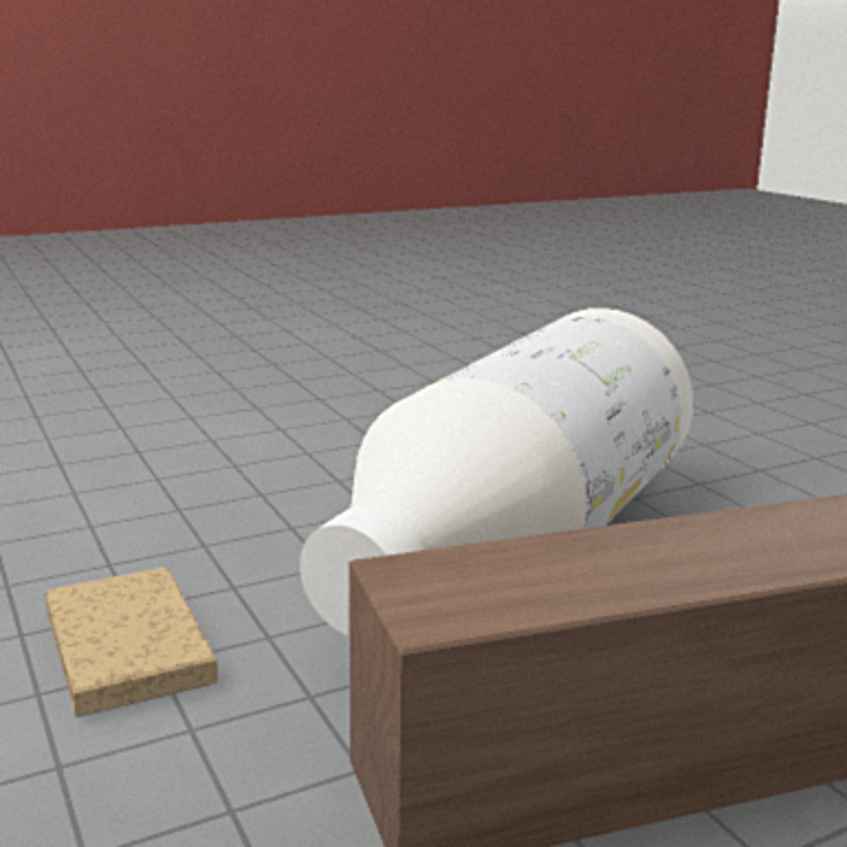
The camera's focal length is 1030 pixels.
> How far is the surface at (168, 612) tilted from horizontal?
Around 0°.
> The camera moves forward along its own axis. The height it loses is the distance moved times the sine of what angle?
Around 20°.
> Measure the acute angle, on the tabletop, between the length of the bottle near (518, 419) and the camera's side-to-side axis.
Around 60°.
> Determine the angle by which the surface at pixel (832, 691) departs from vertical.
Around 0°.
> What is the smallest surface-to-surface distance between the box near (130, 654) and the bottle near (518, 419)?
Around 0.030 m.
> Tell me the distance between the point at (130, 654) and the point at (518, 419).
Around 0.119 m.
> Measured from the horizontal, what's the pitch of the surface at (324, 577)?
Around 90°.
